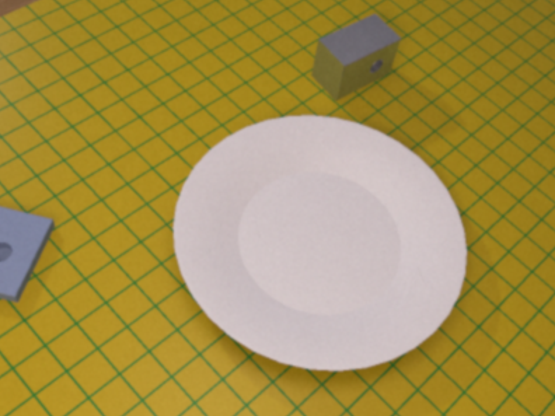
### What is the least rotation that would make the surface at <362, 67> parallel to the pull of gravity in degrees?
around 0 degrees

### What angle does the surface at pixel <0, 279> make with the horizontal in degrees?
around 0 degrees

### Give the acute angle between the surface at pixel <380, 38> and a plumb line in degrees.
around 89 degrees

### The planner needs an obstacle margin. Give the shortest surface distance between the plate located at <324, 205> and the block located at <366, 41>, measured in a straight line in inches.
around 1.4 in

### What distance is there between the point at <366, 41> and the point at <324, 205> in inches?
around 6.1 in

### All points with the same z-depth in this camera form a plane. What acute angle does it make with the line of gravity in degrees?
around 56 degrees

